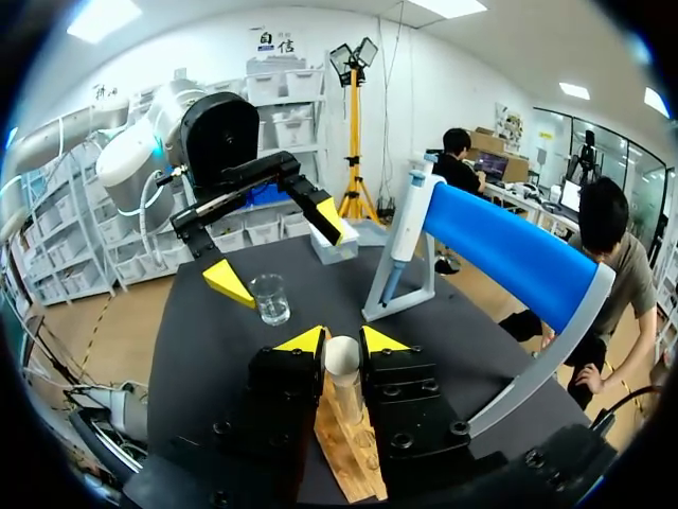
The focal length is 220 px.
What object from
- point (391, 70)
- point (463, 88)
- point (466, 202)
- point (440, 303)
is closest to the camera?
point (466, 202)

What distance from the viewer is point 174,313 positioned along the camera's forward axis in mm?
408

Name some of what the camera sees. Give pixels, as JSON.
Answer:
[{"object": "beaker", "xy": [270, 299]}]

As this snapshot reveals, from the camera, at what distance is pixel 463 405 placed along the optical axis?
0.781 feet

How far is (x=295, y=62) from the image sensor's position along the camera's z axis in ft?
5.281

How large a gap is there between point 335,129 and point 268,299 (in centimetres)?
218.8

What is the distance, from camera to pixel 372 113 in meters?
2.170

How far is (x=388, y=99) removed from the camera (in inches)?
84.15

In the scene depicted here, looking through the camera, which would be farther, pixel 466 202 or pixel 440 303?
pixel 440 303

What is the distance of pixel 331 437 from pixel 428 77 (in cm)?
330.0

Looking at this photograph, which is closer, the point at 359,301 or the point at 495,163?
the point at 359,301

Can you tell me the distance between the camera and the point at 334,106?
77.57 inches

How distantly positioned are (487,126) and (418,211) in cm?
398.8

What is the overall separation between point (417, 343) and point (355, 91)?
177.1cm

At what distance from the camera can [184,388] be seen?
256 millimetres

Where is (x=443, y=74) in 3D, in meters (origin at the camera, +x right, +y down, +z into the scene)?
(1.368, -2.369, 2.152)

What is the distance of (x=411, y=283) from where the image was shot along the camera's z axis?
1.635ft

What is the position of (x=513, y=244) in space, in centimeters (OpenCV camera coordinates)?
(16.3, -0.3, 17.0)
